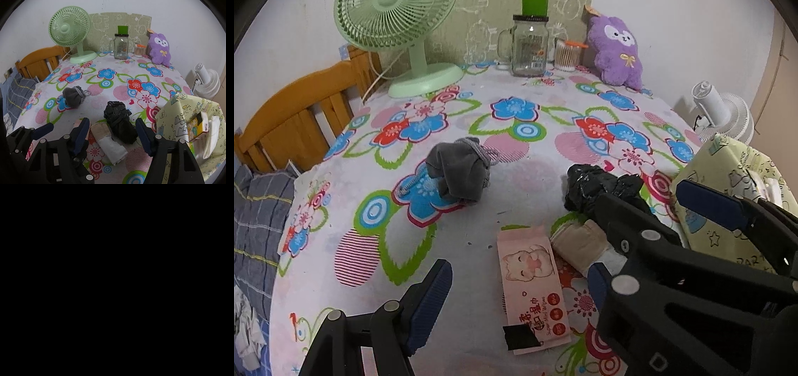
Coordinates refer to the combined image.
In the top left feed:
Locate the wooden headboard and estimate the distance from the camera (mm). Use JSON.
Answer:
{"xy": [41, 62], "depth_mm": 562}

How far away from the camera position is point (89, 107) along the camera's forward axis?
0.746ft

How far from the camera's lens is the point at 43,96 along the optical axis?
25.8cm

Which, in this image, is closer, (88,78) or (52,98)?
(52,98)

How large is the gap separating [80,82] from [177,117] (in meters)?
0.305

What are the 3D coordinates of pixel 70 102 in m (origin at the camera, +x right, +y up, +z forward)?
(-0.108, -0.013, 0.206)

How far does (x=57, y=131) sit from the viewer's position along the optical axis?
174 mm

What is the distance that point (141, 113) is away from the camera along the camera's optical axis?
21.0 centimetres

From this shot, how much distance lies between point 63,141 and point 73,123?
13.8 cm

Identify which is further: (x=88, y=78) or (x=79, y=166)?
(x=88, y=78)

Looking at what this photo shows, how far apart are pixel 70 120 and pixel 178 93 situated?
0.242 m

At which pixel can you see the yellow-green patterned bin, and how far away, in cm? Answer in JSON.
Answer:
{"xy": [169, 120], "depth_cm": 11.8}

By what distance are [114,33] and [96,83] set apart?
0.389 metres

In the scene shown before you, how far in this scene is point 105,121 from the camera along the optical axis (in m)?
0.200

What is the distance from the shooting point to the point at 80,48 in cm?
42.0

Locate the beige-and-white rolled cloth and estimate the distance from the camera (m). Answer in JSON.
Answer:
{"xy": [107, 143], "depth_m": 0.145}

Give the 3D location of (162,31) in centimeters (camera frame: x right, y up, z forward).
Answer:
(32.4, 42.3, 37.3)

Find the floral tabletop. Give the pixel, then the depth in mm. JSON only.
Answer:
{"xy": [118, 79], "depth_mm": 309}

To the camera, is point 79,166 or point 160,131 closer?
point 79,166

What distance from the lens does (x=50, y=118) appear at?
19.8 cm

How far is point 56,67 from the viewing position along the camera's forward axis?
0.611m
